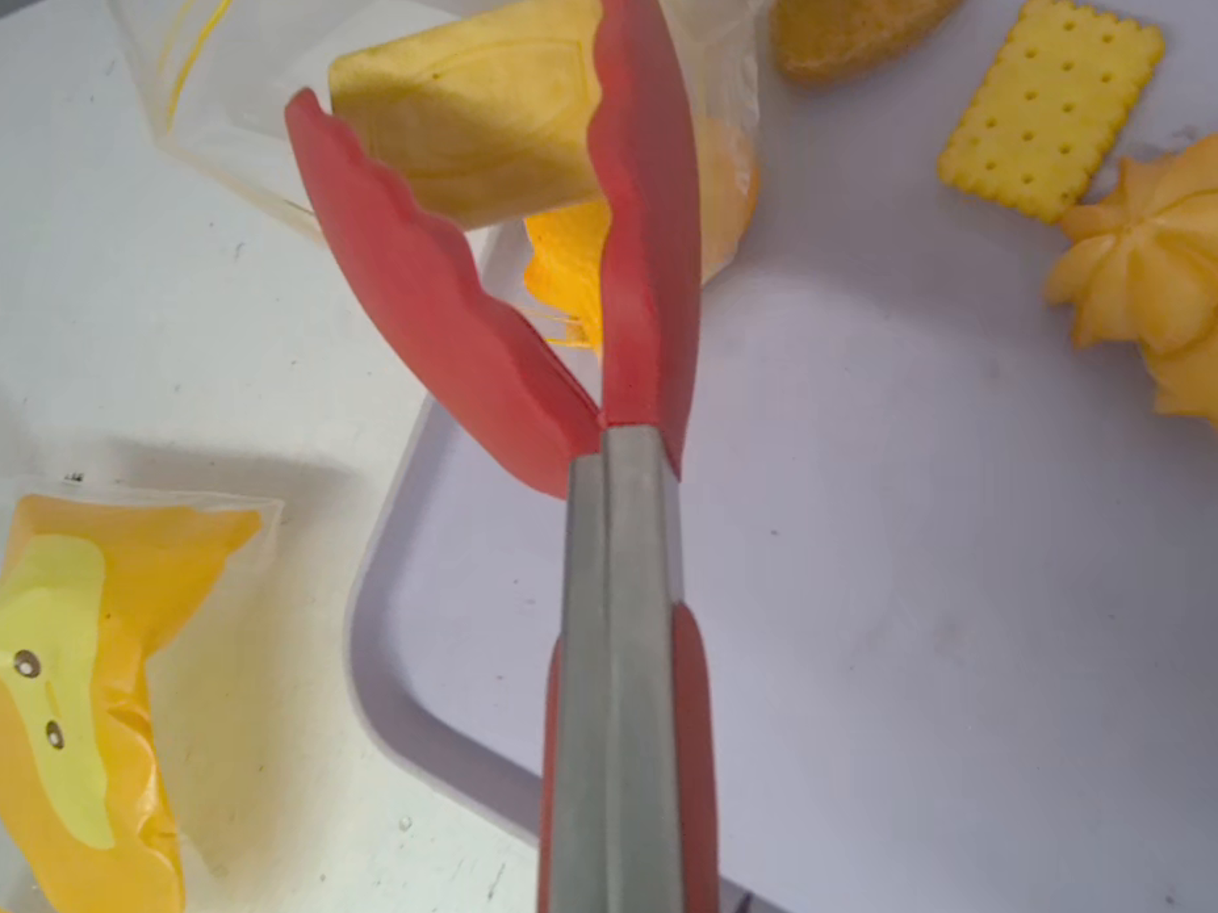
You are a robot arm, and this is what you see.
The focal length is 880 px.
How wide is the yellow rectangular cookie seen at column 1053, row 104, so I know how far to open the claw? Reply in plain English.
3.2 cm, roughly.
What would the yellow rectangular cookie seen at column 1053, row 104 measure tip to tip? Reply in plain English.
Roughly 4.8 cm.
